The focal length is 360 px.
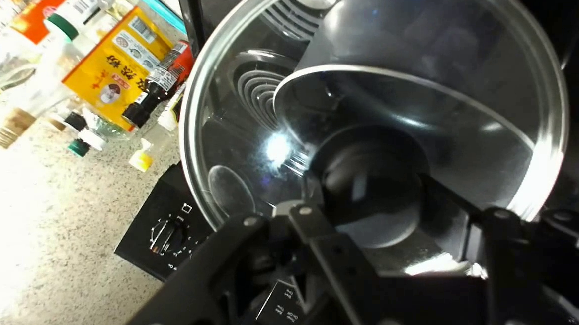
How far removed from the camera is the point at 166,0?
528 mm

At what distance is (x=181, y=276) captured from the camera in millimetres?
94

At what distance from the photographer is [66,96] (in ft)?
1.897

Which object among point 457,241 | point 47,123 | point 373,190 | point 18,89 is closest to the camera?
point 457,241

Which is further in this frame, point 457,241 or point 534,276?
point 457,241

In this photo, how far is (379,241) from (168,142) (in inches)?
24.89

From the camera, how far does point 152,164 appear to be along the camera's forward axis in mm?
700

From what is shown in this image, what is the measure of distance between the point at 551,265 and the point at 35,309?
32.29 inches

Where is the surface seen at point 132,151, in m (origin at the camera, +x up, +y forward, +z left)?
(0.025, 0.790, 0.334)

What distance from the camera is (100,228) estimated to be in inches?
28.87

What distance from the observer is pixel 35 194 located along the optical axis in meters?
0.741

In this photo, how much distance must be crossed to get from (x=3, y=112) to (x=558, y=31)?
2.235 feet

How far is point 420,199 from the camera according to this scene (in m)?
0.152

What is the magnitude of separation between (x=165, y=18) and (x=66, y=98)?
0.203m

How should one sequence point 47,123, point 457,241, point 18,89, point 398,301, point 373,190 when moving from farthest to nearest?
point 47,123
point 18,89
point 373,190
point 457,241
point 398,301

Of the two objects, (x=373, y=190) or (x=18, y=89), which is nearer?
(x=373, y=190)

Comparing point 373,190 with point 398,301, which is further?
point 373,190

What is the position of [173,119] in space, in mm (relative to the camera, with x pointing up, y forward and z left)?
(83, 711, 224)

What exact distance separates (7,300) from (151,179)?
0.322 meters

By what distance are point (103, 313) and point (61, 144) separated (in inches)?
13.90

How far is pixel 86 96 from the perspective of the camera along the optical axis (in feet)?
1.860

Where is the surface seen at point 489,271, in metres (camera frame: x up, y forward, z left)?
(-0.027, 0.088, -0.049)

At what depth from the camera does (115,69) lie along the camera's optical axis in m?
0.587
